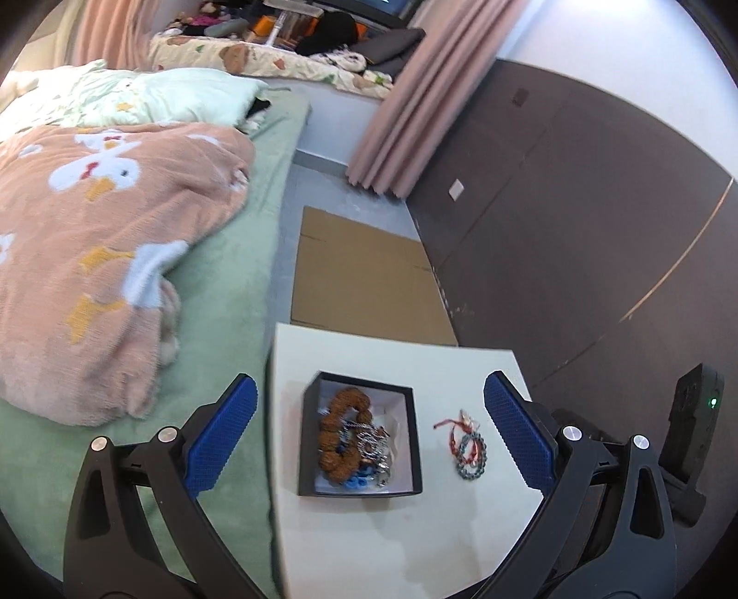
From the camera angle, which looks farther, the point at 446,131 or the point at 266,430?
the point at 446,131

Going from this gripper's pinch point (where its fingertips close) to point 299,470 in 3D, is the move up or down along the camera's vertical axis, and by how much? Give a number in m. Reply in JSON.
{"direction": "down", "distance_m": 0.135}

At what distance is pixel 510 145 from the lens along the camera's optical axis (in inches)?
40.92

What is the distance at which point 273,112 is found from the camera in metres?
0.827

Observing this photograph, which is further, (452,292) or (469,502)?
(452,292)

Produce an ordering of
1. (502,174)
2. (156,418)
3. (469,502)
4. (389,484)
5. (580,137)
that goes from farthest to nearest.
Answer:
1. (502,174)
2. (580,137)
3. (469,502)
4. (389,484)
5. (156,418)

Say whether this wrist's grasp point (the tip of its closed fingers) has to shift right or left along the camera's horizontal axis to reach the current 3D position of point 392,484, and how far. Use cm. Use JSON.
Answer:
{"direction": "right", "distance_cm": 2.5}

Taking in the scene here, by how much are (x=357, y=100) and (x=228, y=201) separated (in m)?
1.336

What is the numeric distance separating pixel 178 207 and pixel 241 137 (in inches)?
10.42

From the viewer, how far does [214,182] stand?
39.4 centimetres

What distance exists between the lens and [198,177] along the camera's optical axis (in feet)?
1.184

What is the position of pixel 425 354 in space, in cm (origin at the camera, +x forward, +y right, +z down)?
(41.7, 8.6, 8.8)

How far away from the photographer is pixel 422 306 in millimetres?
1225

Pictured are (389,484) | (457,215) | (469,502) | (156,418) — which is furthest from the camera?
(457,215)

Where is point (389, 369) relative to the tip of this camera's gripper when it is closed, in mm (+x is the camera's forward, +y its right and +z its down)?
(239, 28, 63)

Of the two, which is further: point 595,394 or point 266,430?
point 595,394

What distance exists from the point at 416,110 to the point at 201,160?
4.378 feet

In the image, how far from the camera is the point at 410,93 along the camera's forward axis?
1211mm

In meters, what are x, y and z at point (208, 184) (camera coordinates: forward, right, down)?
(0.381, -0.260, -0.181)

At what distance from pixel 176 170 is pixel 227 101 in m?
0.380

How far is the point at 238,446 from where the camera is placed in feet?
0.747

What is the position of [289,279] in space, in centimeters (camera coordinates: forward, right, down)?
(100.2, -28.7, -6.0)

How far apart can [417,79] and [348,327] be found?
128.5 centimetres

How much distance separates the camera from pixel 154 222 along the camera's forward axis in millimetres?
261

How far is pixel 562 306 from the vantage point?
74.4 centimetres

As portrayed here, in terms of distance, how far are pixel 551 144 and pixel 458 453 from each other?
1.126 meters

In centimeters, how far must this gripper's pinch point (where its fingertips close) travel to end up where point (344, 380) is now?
14.9
